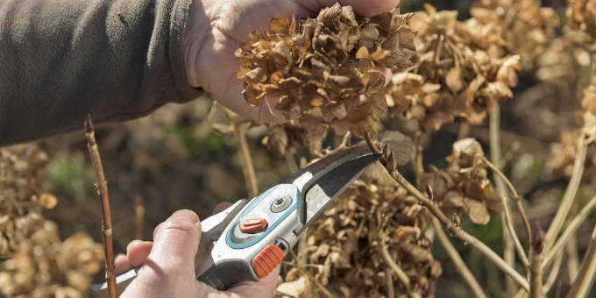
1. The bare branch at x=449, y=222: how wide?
0.006 meters
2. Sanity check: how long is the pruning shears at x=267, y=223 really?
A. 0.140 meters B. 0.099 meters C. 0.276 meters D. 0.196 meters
D.
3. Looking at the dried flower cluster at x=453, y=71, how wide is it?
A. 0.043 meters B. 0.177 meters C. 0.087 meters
C.
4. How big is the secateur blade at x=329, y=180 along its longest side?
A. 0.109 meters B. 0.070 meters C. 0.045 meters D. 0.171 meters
B.
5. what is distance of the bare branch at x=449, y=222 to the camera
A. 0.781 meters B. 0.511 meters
B.
